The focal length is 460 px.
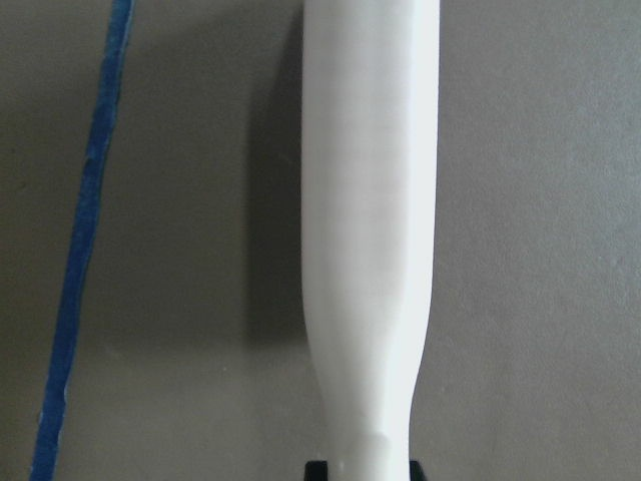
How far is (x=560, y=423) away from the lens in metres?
0.20

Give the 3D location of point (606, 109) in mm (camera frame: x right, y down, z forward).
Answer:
(122, -55, 197)

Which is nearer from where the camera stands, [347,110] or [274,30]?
[347,110]

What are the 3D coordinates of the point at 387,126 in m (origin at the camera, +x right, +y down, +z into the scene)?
(0.017, -0.029, 0.121)

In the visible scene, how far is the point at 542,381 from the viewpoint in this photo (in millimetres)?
199

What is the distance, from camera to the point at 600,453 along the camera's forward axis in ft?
0.66

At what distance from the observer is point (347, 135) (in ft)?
0.39

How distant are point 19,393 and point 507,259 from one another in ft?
0.71

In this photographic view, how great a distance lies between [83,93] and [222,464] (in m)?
0.17

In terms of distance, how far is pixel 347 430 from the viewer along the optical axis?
0.11 m

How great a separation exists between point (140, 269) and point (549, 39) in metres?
0.20

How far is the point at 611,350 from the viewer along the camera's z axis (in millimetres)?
199

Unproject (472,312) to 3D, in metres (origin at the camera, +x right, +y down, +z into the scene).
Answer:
(0.065, 0.031, 0.199)

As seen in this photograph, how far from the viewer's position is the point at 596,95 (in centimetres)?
19.7

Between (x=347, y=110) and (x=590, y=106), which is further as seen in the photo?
(x=590, y=106)

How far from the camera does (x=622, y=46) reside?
7.75 inches

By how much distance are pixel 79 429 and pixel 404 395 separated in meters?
0.15

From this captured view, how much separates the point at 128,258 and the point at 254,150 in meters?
0.07

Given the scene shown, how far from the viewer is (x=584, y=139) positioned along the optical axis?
0.20 m

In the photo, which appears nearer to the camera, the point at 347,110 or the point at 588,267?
the point at 347,110

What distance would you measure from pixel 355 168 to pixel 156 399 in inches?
5.59
